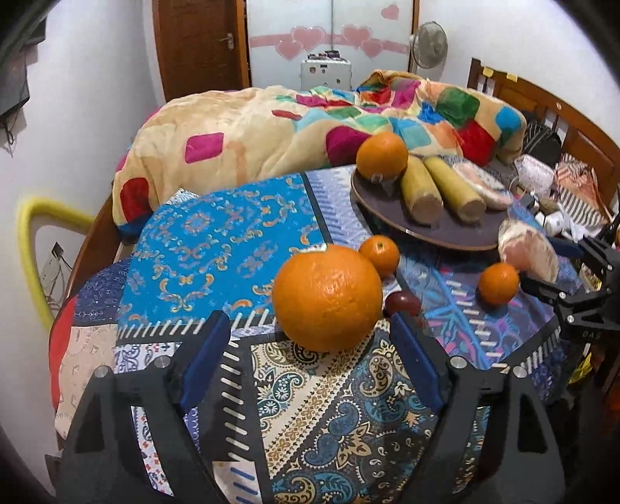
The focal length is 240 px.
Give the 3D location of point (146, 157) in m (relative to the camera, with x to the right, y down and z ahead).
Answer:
(-0.407, -0.228, 0.455)

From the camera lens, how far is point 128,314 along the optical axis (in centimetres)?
16.1

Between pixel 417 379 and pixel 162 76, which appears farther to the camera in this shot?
pixel 162 76

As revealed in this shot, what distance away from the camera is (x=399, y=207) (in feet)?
0.78

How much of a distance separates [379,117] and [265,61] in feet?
5.17

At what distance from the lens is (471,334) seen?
0.457 feet

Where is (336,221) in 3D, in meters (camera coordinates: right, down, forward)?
(0.025, -0.027, 0.231)

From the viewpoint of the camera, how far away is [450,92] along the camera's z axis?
0.56m

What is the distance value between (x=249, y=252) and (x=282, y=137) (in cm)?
36.0

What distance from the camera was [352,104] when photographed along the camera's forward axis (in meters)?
0.85

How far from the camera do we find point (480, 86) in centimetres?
101.6

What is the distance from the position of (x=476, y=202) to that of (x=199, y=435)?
30.3 centimetres

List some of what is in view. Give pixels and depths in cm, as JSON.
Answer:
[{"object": "colourful quilt", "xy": [271, 120], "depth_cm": 49.3}, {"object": "dark round plate", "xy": [449, 232], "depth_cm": 20.7}, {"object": "big orange", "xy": [328, 296], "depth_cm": 11.6}, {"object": "patterned patchwork cloth", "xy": [217, 240], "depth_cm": 22.1}]

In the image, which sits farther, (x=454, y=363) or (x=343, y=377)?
(x=343, y=377)

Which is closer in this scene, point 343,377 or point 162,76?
point 343,377

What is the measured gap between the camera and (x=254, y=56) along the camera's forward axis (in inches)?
55.04

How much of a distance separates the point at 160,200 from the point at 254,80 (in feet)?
5.48

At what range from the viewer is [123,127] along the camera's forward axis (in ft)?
4.06
